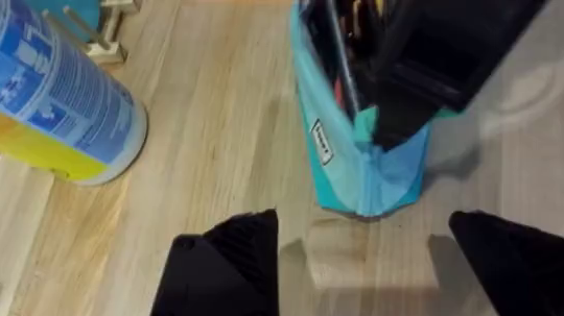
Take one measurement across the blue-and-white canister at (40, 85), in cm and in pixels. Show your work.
Actual size ≈ 10.2 cm
Opposite edges: (13, 157), (61, 33)
Apparent size = √((61 − 13)² + (157 − 33)²) = 133 px
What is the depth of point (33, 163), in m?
0.316
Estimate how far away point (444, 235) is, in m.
0.280
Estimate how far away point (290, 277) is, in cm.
29.9
